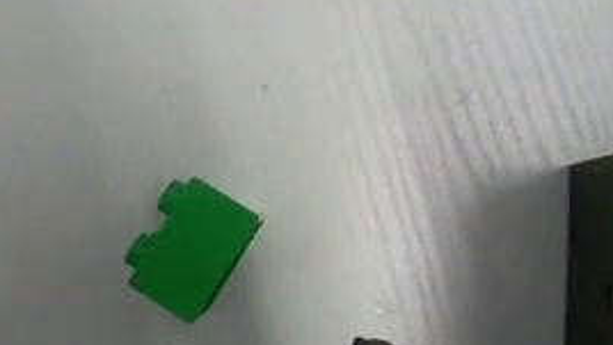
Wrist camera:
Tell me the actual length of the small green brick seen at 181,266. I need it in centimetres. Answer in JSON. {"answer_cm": 3.0}
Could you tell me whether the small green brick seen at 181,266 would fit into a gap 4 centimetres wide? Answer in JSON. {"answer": true}
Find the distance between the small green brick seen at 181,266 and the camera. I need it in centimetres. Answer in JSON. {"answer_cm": 22.0}
